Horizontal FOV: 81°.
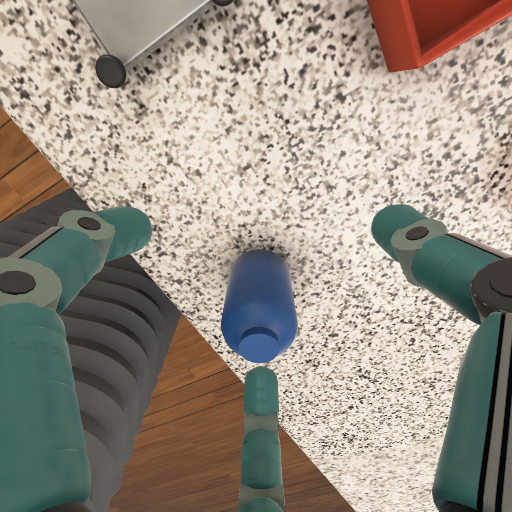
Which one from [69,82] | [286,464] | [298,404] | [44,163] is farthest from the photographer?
[286,464]

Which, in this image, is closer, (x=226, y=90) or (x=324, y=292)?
(x=226, y=90)

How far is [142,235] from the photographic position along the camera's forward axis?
0.372 ft

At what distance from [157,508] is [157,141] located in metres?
3.487

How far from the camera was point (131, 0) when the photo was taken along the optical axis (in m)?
0.216

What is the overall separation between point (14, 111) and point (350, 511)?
3.558m

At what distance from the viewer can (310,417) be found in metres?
0.479

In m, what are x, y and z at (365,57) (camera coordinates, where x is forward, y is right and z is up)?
(0.243, 0.090, 0.162)

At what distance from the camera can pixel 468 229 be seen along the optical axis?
31.6 centimetres

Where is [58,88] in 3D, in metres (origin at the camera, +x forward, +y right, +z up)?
(0.258, -0.171, 0.145)

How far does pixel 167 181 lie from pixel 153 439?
241.9cm

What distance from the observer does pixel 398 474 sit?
56.0 cm

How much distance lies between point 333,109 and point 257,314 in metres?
0.191

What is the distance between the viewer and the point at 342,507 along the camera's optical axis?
2622 millimetres

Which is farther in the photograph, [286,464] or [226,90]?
[286,464]

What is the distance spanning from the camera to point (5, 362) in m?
0.052

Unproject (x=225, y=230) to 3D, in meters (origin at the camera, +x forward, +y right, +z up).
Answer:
(0.321, -0.033, 0.028)

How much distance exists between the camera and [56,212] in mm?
660

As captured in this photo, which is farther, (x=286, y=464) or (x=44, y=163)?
(x=286, y=464)

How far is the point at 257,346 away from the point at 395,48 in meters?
0.249

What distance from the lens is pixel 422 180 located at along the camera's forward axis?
11.47 inches

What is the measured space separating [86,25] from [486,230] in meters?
0.418

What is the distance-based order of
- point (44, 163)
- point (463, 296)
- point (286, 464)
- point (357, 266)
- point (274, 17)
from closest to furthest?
point (463, 296), point (274, 17), point (357, 266), point (44, 163), point (286, 464)
